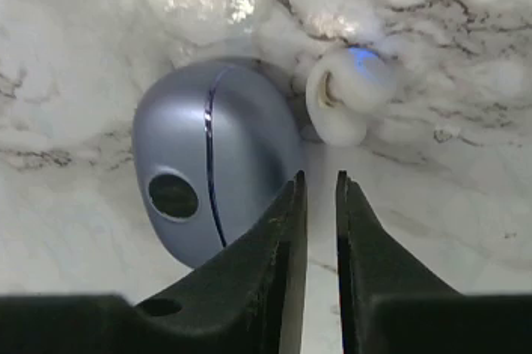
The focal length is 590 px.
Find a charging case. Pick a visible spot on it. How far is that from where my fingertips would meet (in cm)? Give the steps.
Where the fingertips would meet: pixel (321, 196), depth ≈ 14.9 cm
Charging case: pixel (216, 160), depth ≈ 15.0 cm
Forward = object depth - fingertip depth = 15.0 - 14.9 = 0.1 cm
Right of the fingertips ≈ -2.7 cm
Down from the fingertips ≈ -0.9 cm
Distance = √(forward² + right² + down²) = √(0.1² + (-2.7)² + (-0.9)²) = 2.8 cm
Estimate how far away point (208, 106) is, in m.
0.146
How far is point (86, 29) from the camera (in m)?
0.173
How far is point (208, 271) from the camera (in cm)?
9.0
